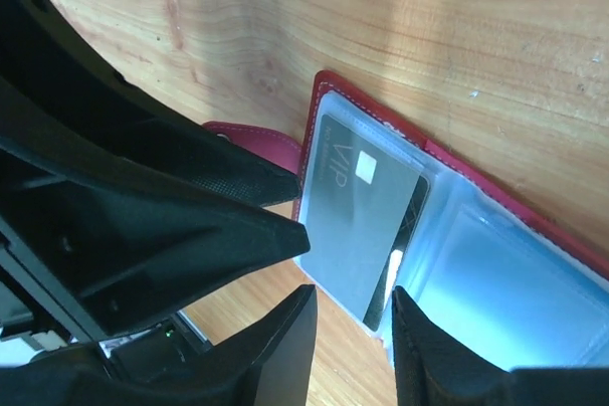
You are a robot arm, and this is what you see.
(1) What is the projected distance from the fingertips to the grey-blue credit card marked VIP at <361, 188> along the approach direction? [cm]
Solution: The grey-blue credit card marked VIP at <361, 188> is 4.3 centimeters ahead.
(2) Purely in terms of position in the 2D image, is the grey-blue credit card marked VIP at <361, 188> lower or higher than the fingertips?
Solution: The grey-blue credit card marked VIP at <361, 188> is higher in the 2D image.
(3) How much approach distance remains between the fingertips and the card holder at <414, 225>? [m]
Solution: Around 0.023 meters forward.
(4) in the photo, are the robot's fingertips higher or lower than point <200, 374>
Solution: In the photo, the robot's fingertips appear higher than point <200, 374>.
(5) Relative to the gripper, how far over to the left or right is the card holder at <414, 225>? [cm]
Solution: Roughly 2.3 centimeters to the right for the card holder at <414, 225>.
